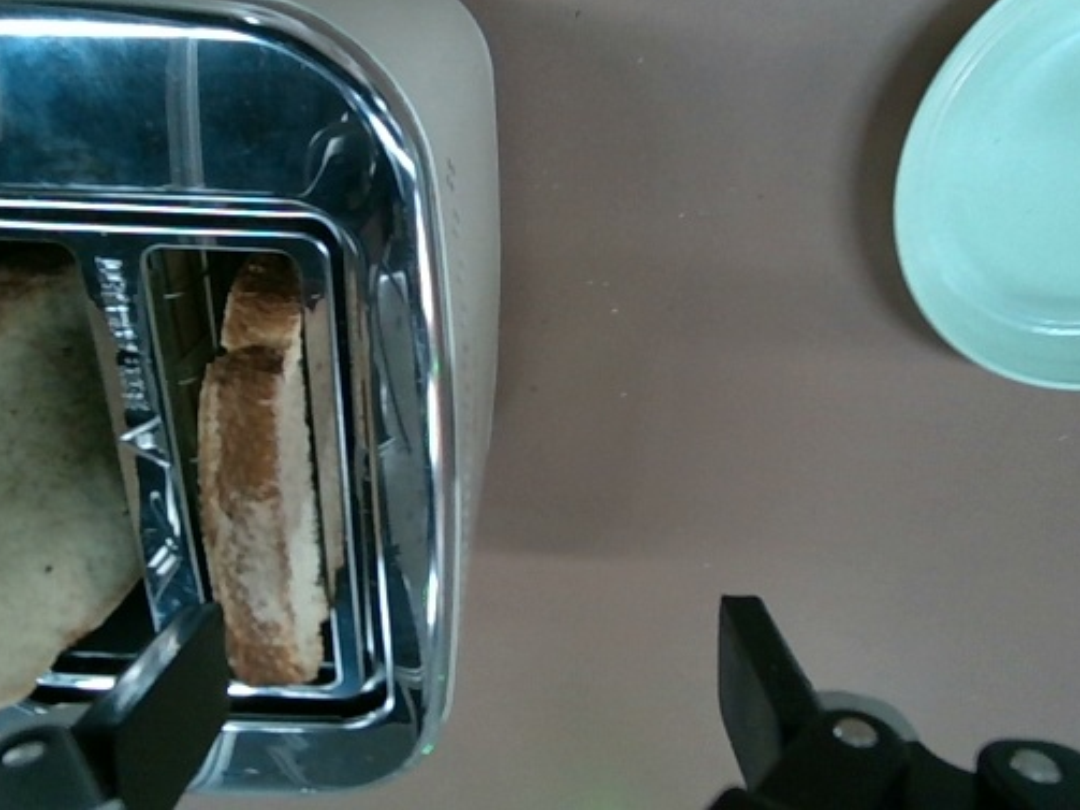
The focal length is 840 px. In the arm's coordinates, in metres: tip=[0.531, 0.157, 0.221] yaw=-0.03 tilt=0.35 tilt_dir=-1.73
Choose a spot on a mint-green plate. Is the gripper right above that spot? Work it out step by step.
Mint-green plate: at (1055, 160)
Going straight down, the gripper lands at: (529, 223)
Gap right in the picture ≈ 0.223 m
Gap up in the picture ≈ 0.030 m
Picture right, in the arm's axes = (cos(yaw), sin(yaw)) = (cos(-0.03), sin(-0.03)) = (1.000, -0.030)
Picture up, in the arm's axes = (-sin(yaw), cos(yaw)) = (0.030, 1.000)
Move = gap right × picture right + gap up × picture up = 0.223 × (1.000, -0.030) + 0.030 × (0.030, 1.000) = (0.224, 0.023) m
New position = tip + move = (0.531, 0.157) + (0.224, 0.023) = (0.755, 0.180) m
Length of the move = √(0.224² + 0.023²) = 0.225 m
Lined up (within 0.02 m)? 0.225 ≥ 0.02, so no
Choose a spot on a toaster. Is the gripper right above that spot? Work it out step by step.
Toaster: at (164, 123)
Going straight down, the gripper lands at: (529, 223)
Gap right in the picture ≈ -0.068 m
Gap up in the picture ≈ 0.088 m
Picture right, in the arm's axes = (cos(yaw), sin(yaw)) = (cos(-0.03), sin(-0.03)) = (1.000, -0.030)
Picture up, in the arm's axes = (-sin(yaw), cos(yaw)) = (0.030, 1.000)
Move = gap right × picture right + gap up × picture up = -0.068 × (1.000, -0.030) + 0.088 × (0.030, 1.000) = (-0.065, 0.090) m
New position = tip + move = (0.531, 0.157) + (-0.065, 0.090) = (0.466, 0.247) m
Length of the move = √((-0.065)² + 0.090²) = 0.111 m
Lined up (within 0.02 m)? 0.111 ≥ 0.02, so no
